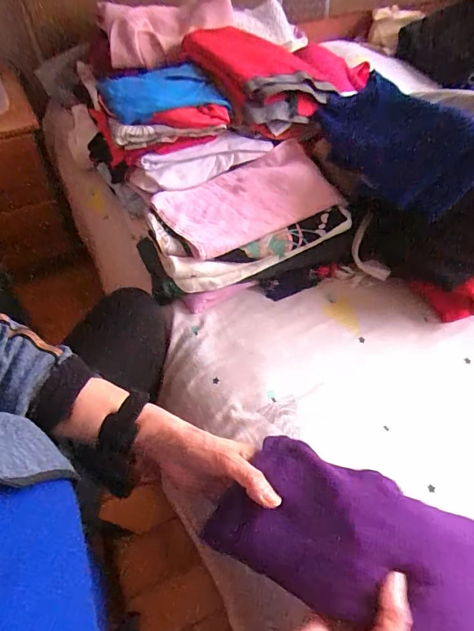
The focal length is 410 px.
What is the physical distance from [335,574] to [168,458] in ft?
0.585

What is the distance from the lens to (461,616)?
1.122ft

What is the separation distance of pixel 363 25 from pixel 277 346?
1.334m

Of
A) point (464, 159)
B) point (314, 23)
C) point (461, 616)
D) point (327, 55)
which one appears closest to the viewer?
point (461, 616)

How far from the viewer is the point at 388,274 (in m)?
0.714

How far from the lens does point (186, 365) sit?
61.9cm

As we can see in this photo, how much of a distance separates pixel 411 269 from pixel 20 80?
1064 millimetres

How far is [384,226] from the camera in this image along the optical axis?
70.4cm

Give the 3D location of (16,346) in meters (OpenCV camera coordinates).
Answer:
(-0.218, 0.031, 0.407)

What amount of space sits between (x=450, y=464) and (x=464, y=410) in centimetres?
8.8

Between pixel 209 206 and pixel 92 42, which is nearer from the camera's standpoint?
pixel 209 206

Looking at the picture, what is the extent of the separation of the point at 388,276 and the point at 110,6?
847 mm

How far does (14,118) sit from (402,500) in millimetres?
1102

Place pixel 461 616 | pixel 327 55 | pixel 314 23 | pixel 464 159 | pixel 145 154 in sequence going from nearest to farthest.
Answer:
pixel 461 616
pixel 464 159
pixel 145 154
pixel 327 55
pixel 314 23

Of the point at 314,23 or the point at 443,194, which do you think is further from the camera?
the point at 314,23

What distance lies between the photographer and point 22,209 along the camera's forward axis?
41.32 inches

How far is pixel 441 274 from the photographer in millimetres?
681

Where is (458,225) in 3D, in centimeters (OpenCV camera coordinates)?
(35.6, -14.4, 66.1)

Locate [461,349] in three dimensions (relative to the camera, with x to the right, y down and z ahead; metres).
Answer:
(0.350, 0.053, 0.639)

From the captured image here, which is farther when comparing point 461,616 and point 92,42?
point 92,42

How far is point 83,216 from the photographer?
37.10 inches

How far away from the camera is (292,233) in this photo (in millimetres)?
660

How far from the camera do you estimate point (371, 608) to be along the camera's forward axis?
33.3cm
